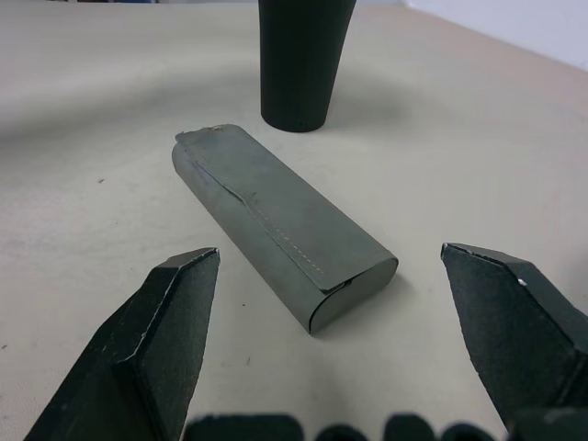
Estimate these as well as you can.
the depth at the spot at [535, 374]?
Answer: about 2.6 inches
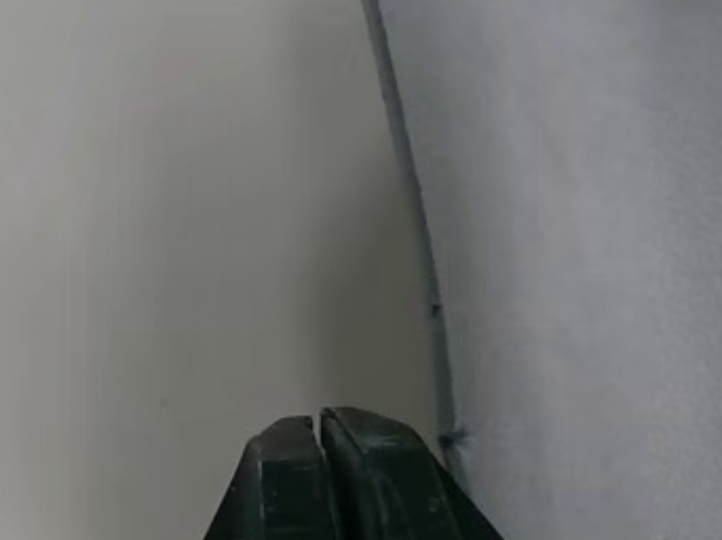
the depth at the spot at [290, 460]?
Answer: about 3.1 inches
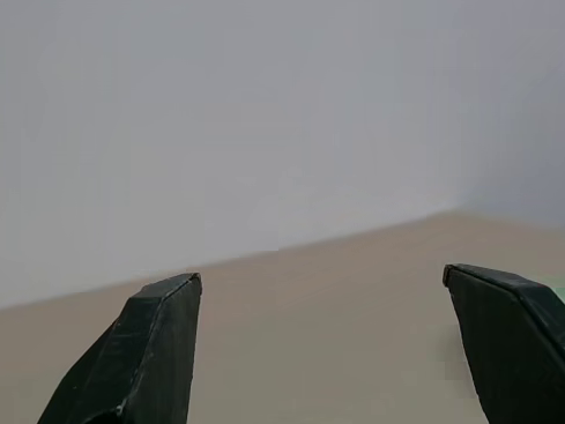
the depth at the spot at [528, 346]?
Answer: about 2.8 inches
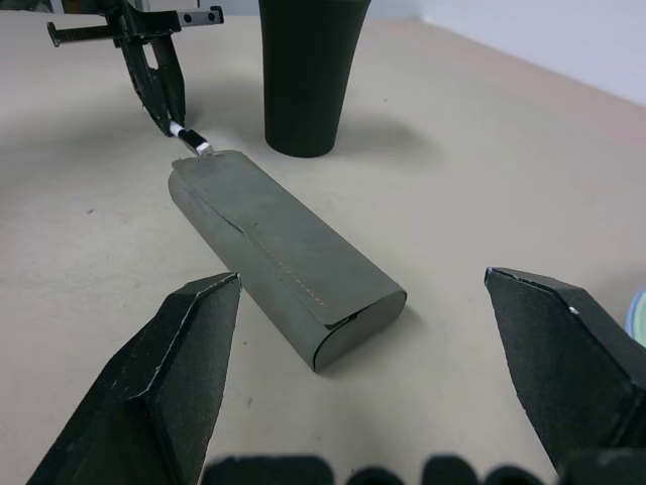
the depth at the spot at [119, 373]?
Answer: about 2.4 inches
